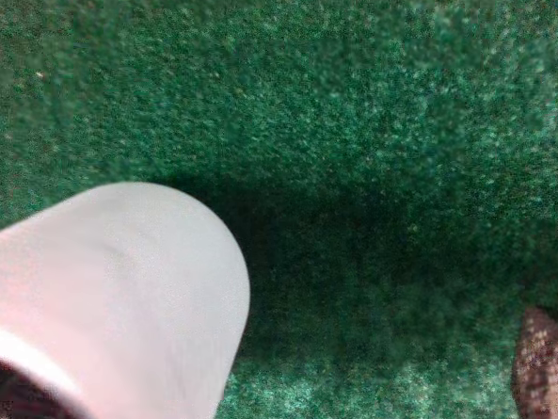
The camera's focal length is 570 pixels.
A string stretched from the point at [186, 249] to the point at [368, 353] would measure 3.4 in.
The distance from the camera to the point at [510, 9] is 6.4 in.
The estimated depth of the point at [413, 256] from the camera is 7.2 in.
